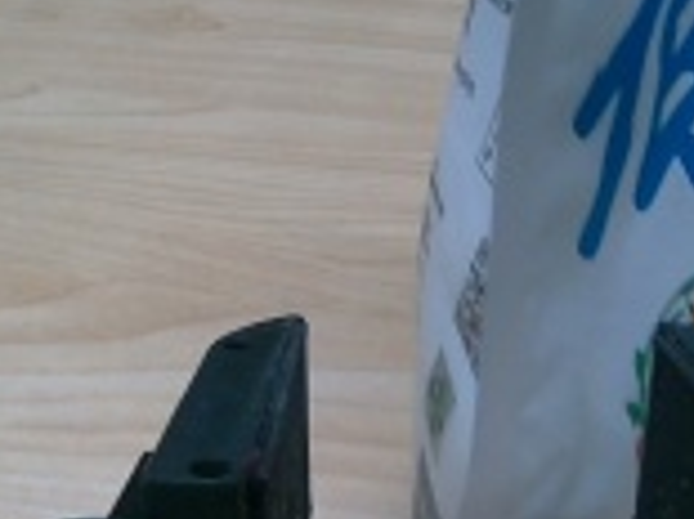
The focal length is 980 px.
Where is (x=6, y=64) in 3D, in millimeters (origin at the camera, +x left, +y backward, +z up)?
(123, -370, 70)

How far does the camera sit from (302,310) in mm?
253

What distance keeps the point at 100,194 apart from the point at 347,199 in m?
0.07

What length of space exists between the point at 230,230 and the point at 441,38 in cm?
13.9

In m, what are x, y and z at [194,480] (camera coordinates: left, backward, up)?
(0.011, -0.072, -0.017)

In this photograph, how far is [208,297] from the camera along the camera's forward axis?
0.851 ft

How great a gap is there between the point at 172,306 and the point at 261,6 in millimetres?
185

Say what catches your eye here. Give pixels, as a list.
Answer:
- pouch [633,118]

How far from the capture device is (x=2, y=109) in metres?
0.34

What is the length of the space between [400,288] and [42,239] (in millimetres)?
104

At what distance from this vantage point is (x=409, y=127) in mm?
326

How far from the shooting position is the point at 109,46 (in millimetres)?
380

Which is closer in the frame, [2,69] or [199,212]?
[199,212]

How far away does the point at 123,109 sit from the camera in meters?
0.34

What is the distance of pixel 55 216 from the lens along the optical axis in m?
0.29

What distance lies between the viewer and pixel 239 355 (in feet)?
0.32

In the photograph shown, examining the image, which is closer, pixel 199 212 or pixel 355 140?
pixel 199 212

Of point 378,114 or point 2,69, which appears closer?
point 378,114
